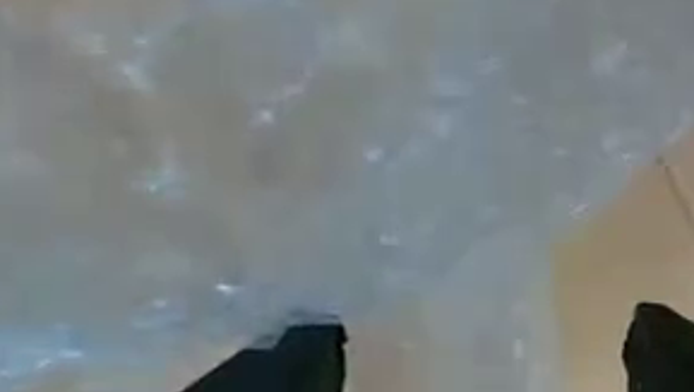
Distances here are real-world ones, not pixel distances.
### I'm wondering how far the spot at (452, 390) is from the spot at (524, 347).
about 24mm

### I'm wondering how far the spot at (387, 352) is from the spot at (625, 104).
about 99mm

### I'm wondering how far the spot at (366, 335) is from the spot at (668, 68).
about 116mm

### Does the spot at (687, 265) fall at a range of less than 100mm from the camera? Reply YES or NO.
NO

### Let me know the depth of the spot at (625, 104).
about 216mm

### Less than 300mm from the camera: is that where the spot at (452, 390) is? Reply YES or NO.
YES

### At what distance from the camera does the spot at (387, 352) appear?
about 225mm

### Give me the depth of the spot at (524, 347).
about 221mm

